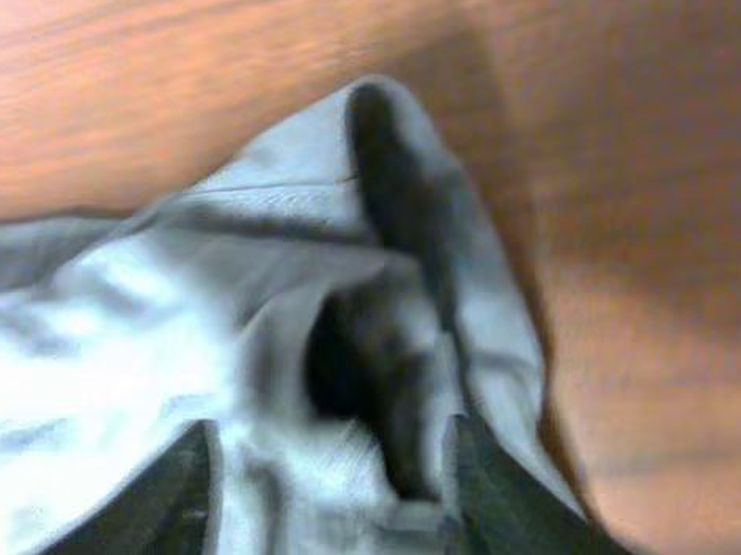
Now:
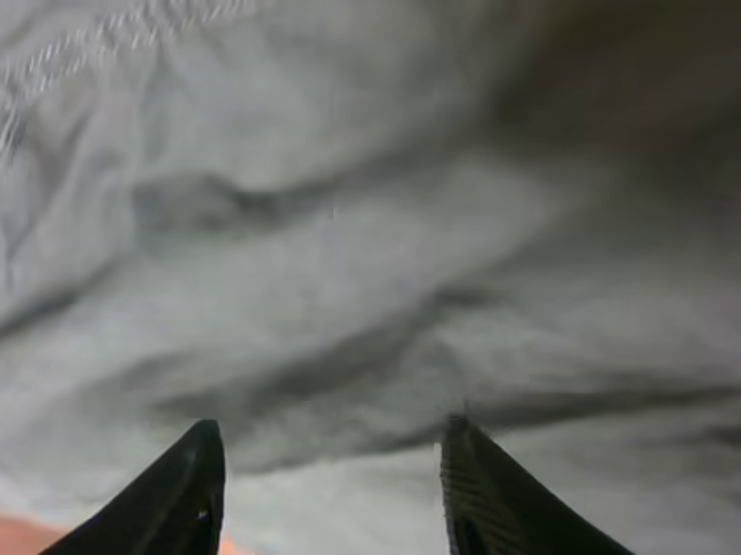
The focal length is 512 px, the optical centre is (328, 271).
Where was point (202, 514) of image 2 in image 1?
on the gripper
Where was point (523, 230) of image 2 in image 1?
out of view
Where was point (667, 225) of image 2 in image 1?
out of view
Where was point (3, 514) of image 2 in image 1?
out of view
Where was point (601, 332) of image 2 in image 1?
out of view
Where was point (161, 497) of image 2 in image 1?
on the gripper
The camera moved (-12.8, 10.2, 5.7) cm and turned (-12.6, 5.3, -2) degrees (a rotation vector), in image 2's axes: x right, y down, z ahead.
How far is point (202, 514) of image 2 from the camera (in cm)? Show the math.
In image 1: it moves with the camera, so can't triangulate
Estimated depth ≈ 8.1 cm
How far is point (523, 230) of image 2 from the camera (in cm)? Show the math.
In image 1: out of view, so can't triangulate
Estimated depth ≈ 15.9 cm
